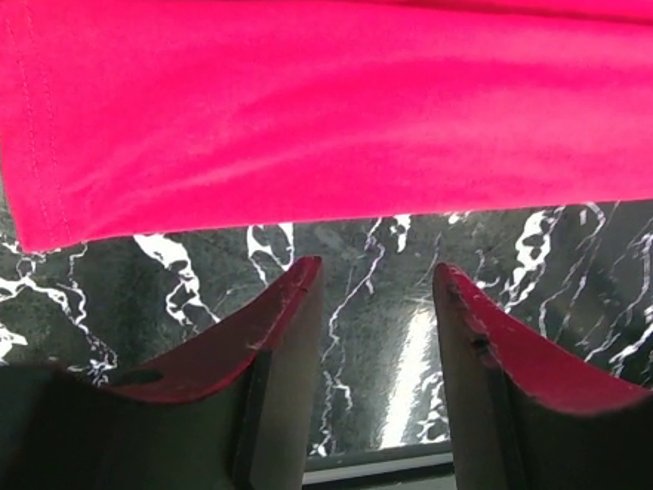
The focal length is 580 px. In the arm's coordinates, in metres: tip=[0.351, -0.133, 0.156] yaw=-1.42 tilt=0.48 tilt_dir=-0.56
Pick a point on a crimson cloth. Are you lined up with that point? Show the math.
Crimson cloth: at (259, 30)
Spot straight below the gripper: (285, 105)
Offset right in the image: about -0.010 m
Offset up in the image: about 0.036 m
Image right, in the arm's axes = (cos(yaw), sin(yaw)) = (cos(-1.42), sin(-1.42)) = (0.150, -0.989)
Image up, in the arm's axes = (-sin(yaw), cos(yaw)) = (0.989, 0.150)
Move = offset right * image right + offset up * image up = -0.010 * (0.150, -0.989) + 0.036 * (0.989, 0.150) = (0.034, 0.015) m
Goal = tip + move = (0.351, -0.133) + (0.034, 0.015) = (0.385, -0.118) m
Length of the move = sqrt(0.034^2 + 0.015^2) = 0.037 m
Lined up (within 0.02 m)? 0.037 >= 0.02, so no
